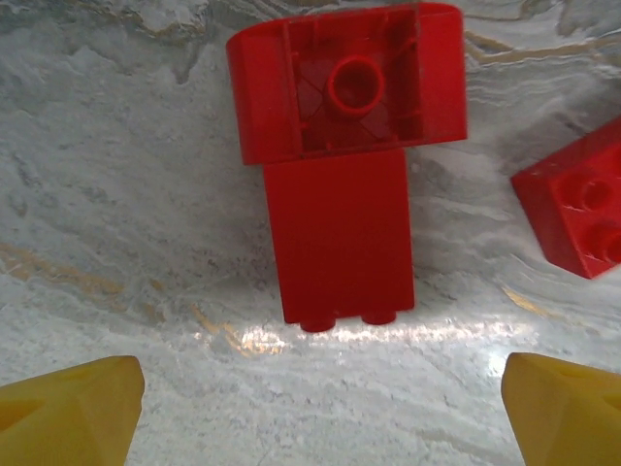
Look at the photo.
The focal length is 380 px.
Starting above the red plastic brick at (340, 216), does the gripper need to move right in the image to reach the red lego at (570, 191)?
[A] yes
[B] no
[A]
Imagine arms parked at each side of the frame. Which arm, right or left, would need to stretch more to reach the red lego at (570, 191)?
[A] left
[B] right
[A]
